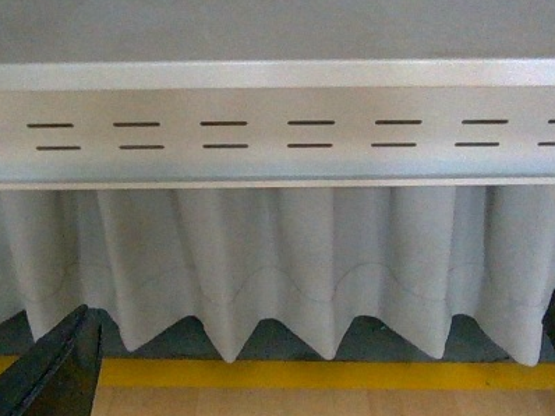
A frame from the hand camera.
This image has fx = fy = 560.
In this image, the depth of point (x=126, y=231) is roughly 0.720 meters.
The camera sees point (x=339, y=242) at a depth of 0.757 meters.
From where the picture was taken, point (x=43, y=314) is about 0.724 meters away.
